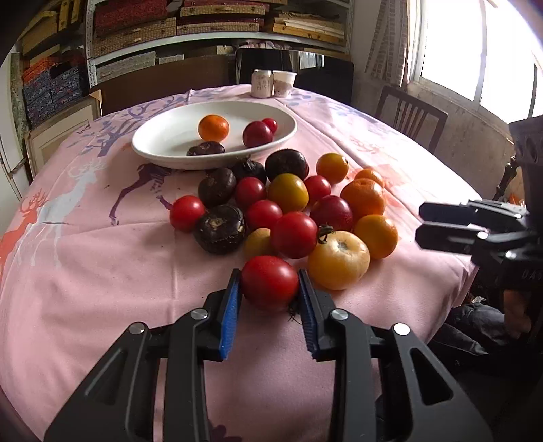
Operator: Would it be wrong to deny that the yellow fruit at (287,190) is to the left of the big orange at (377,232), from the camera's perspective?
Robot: yes
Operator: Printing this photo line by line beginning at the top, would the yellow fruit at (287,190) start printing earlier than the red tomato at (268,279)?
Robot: yes
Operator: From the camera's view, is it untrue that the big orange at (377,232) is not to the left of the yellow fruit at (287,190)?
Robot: no
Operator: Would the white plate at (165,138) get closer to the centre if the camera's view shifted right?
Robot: no
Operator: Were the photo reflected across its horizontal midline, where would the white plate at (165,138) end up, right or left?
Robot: left
